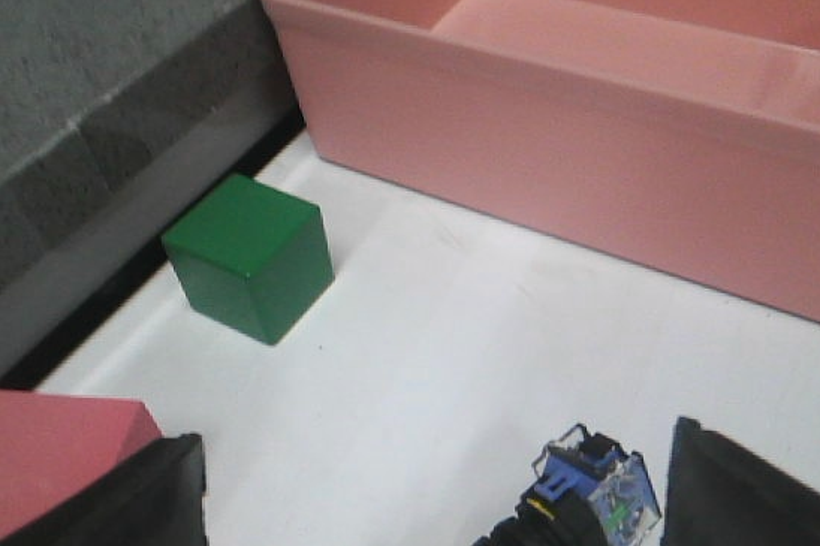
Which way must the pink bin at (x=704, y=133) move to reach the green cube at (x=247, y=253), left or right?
left
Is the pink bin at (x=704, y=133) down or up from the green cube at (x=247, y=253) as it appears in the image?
up
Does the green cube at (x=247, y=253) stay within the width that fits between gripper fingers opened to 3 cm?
Nope.
